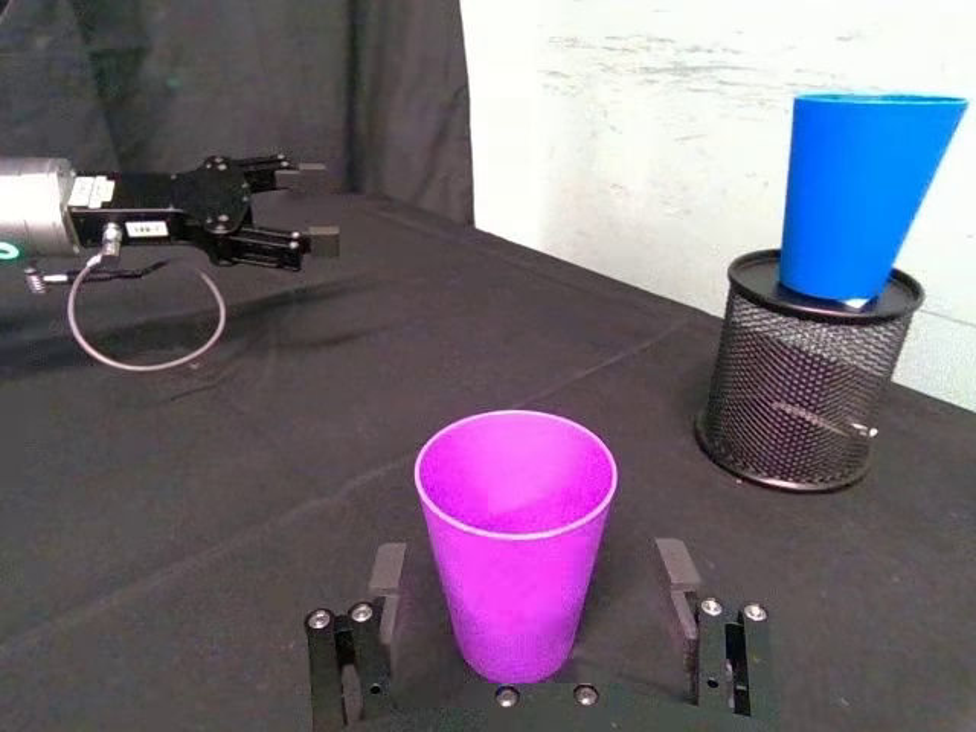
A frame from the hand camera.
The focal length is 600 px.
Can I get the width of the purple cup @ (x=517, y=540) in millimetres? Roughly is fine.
About 54 mm.
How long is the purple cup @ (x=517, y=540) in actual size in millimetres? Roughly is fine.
About 94 mm.
